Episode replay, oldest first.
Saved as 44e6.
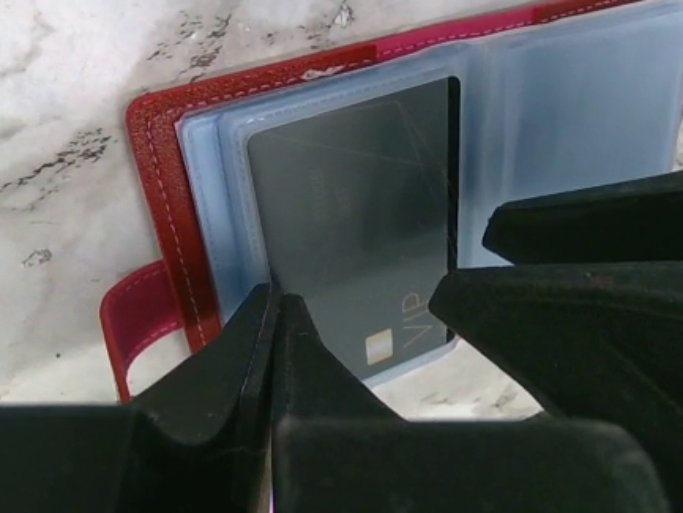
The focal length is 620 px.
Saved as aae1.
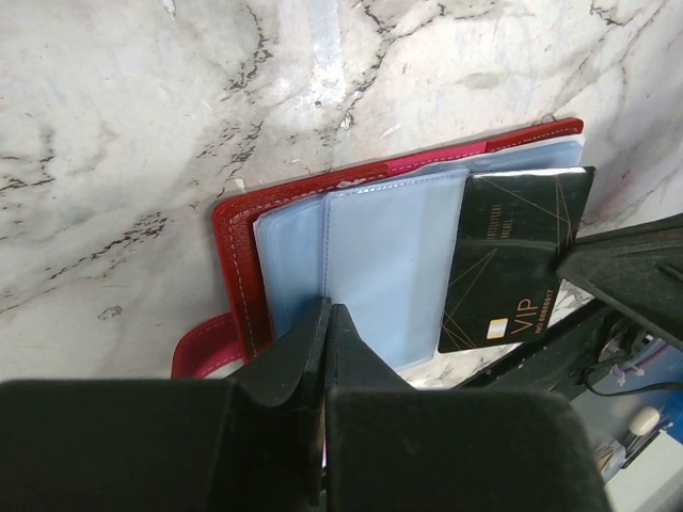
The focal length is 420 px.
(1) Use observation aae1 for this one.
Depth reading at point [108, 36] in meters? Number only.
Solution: 0.085
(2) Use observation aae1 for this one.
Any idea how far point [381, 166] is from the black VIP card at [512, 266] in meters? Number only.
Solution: 0.075
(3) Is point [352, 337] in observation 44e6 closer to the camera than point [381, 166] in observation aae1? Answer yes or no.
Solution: No.
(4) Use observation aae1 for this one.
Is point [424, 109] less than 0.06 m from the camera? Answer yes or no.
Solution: No.
